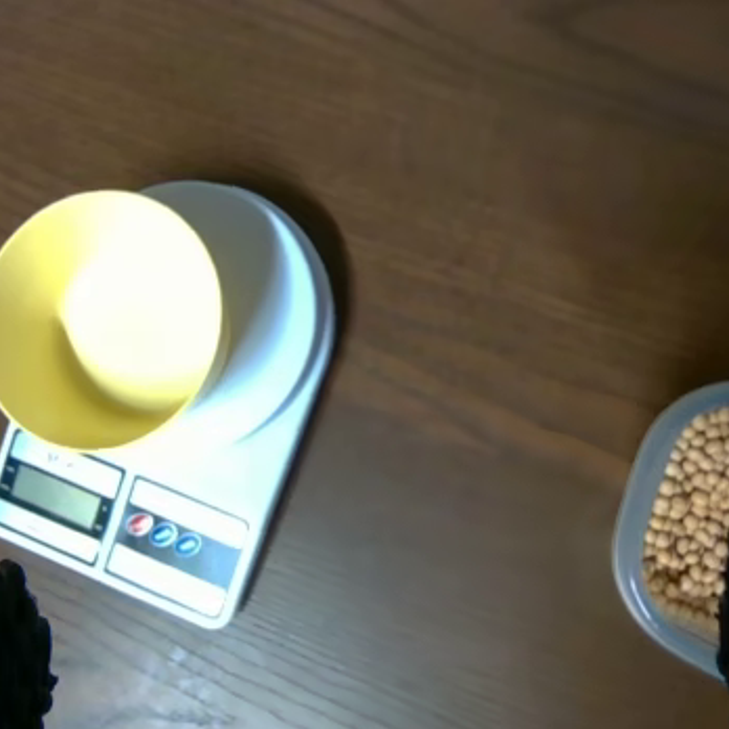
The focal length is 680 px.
The side of the gripper that the white scale @ (223, 545) is on is the left.
Along the gripper's pointing direction, the white scale @ (223, 545) lies ahead of the fingertips by 8.1 in.
From the end effector fingertips to the pale yellow bowl @ (99, 317) it is 11.5 in.
